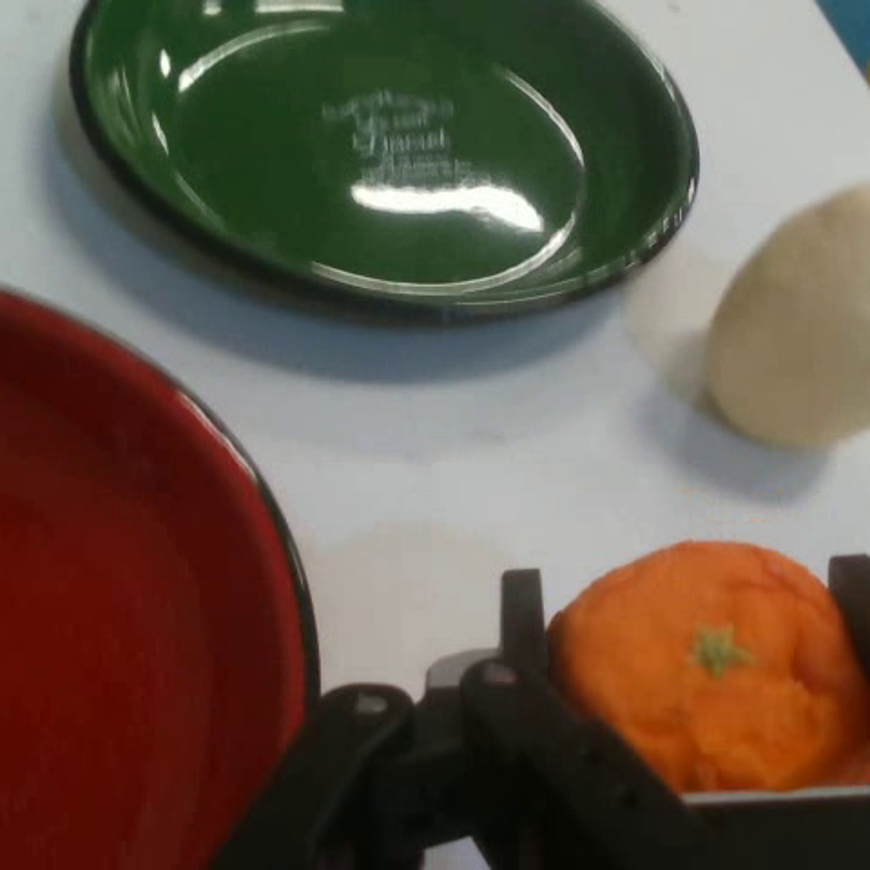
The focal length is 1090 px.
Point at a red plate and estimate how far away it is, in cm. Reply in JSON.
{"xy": [113, 635], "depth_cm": 27.1}
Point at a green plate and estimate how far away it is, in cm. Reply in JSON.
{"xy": [443, 158], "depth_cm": 42.2}
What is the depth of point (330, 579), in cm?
30.2
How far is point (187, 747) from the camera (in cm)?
25.5
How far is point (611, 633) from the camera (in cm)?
16.2
